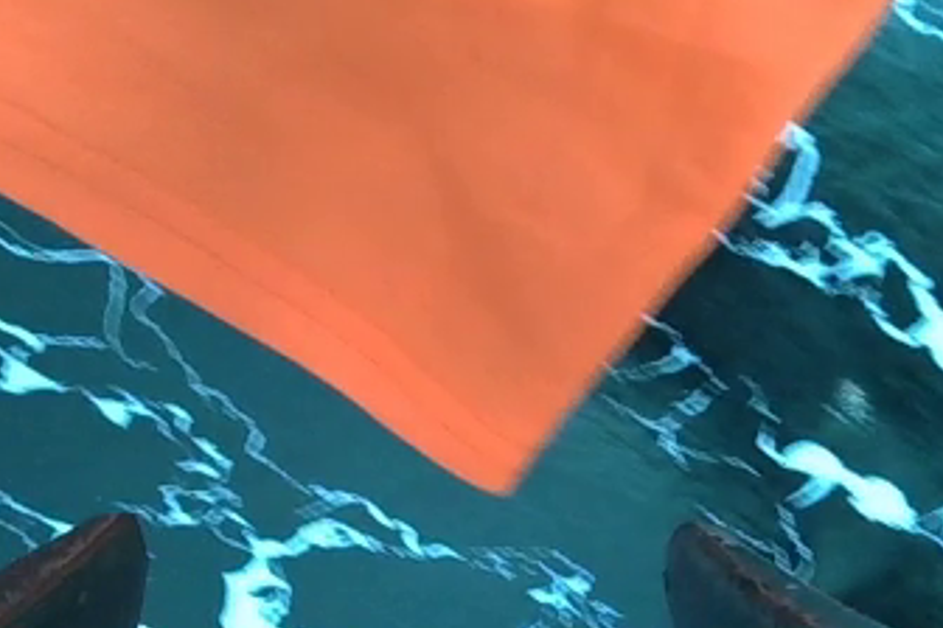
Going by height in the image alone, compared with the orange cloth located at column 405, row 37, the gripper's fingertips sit lower.
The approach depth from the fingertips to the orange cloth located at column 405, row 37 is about 81 millimeters.
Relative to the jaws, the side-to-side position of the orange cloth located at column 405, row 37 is 1 millimeter to the left.
